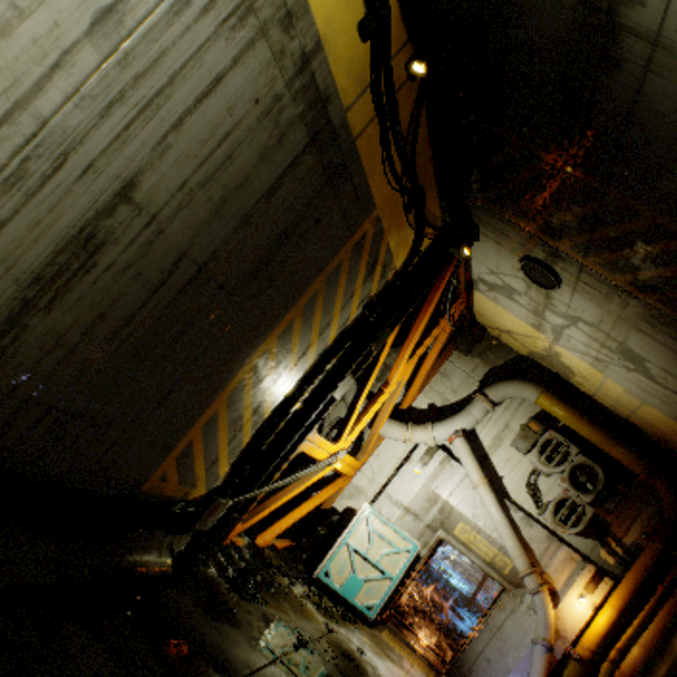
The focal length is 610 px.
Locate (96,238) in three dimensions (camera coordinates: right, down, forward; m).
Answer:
(-1.75, -0.71, 4.74)

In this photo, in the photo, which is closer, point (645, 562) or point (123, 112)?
point (123, 112)

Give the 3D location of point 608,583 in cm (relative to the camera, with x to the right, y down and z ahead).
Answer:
(577, 524, 1232)

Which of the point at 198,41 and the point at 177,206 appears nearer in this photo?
the point at 198,41

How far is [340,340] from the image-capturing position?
917cm

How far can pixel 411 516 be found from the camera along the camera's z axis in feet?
45.7

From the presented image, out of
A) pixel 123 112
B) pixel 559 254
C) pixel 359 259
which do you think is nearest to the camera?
pixel 123 112

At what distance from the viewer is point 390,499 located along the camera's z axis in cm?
1402

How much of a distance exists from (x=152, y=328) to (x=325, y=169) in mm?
2363

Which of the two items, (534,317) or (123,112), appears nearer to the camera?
(123,112)

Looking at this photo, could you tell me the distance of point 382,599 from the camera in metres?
13.0

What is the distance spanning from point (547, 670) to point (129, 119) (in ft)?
40.5

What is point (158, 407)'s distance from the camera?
6598 millimetres

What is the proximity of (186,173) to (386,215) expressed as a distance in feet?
11.7

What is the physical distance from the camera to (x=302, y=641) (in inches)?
365

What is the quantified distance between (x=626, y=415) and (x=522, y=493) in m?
2.93

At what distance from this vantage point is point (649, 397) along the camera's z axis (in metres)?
11.4

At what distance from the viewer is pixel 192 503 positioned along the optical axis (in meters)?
8.45

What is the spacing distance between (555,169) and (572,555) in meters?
8.91

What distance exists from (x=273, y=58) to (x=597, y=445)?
1138 centimetres

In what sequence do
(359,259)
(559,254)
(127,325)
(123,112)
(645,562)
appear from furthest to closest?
(645,562) > (559,254) > (359,259) > (127,325) > (123,112)

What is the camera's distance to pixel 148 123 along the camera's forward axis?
4512mm

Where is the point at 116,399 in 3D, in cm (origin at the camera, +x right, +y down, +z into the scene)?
(-207, 60, 599)
